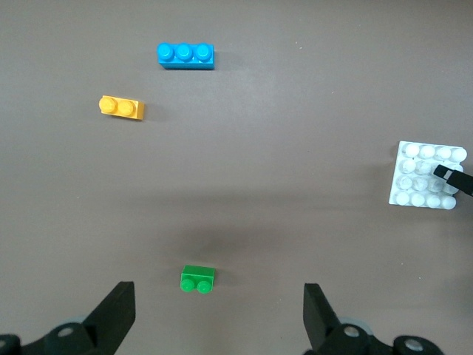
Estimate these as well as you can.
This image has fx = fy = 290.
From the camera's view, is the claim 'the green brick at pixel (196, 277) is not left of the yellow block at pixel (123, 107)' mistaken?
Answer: no
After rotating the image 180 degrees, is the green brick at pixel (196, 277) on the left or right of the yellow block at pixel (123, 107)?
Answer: left
